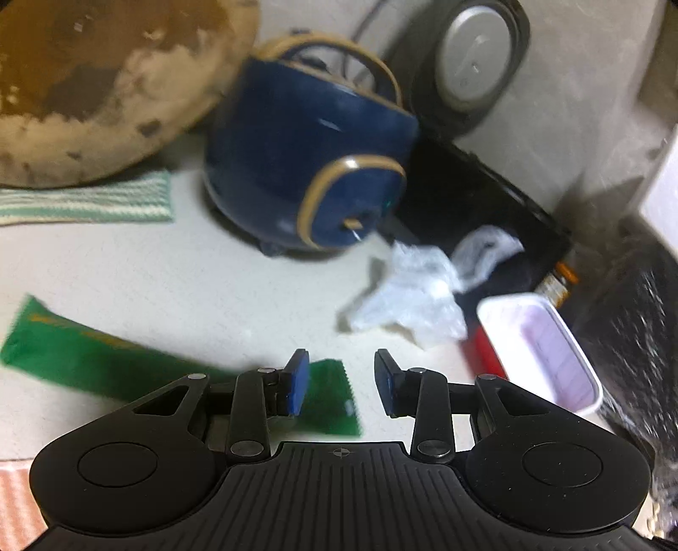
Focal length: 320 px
<question>Can you measure the spot at [129, 261] to the wooden board located at [106, 85] (metres)? A rough figure will do.</question>
<answer>0.19 metres</answer>
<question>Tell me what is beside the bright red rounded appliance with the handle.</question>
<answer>The rounded appliance with the handle is dark blue, not red, and a crumpled whitish plastic bag lies near it.</answer>
<question>What's the depth of the spot at [411, 119] in this frame (metres)? A rough figure will do.</question>
<answer>That's 0.27 metres.</answer>
<question>Which one is farther, camera-wise: the spot at [422, 172] or the striped cloth located at [85, 199]?</question>
<answer>The spot at [422, 172] is further away.</answer>
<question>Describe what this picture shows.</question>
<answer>A black two-fingered gripper is over a pale, cluttered countertop with a rounded appliance, a long green item, a crumpled plastic bag, a plastic tub and a worn round board.</answer>
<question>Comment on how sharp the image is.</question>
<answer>Somewhat soft and slightly blurry.</answer>
<question>Tell me the distance between the camera and the wooden board located at [106, 85]. (Unit: metres) A rough figure will do.</question>
<answer>That's 0.21 metres.</answer>
